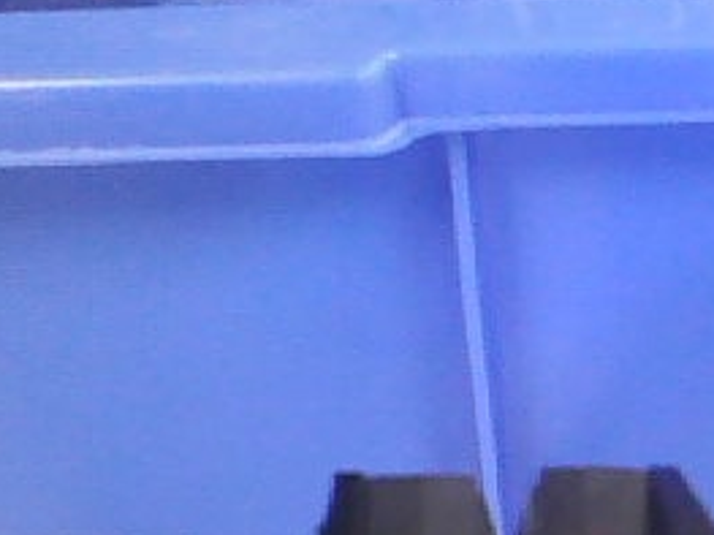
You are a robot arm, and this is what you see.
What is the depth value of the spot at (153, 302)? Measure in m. ~0.252 metres
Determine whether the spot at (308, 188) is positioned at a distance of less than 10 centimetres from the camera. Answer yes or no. No
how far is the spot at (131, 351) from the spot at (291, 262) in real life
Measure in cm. ~4.0 centimetres
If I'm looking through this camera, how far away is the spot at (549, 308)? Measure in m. ~0.246 metres
